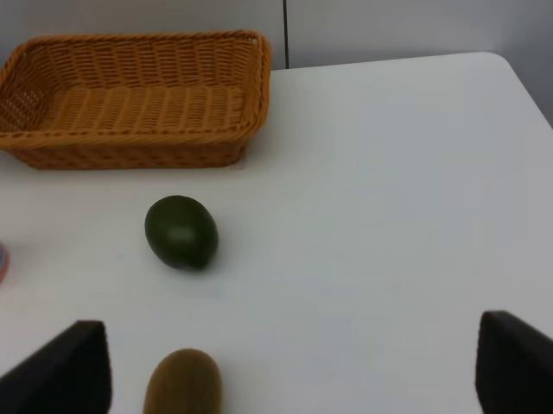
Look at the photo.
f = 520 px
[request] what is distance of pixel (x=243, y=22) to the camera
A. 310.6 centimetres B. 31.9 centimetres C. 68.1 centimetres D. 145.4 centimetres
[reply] C
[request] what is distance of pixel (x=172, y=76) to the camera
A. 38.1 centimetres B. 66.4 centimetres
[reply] B
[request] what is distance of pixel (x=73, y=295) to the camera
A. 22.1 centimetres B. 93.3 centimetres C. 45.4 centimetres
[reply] C
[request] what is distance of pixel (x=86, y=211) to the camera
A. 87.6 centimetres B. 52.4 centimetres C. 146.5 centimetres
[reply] B
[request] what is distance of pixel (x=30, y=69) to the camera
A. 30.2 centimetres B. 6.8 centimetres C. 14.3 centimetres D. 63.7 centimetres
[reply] D
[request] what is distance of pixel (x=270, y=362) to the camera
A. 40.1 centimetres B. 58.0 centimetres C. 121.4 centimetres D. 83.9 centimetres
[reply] A
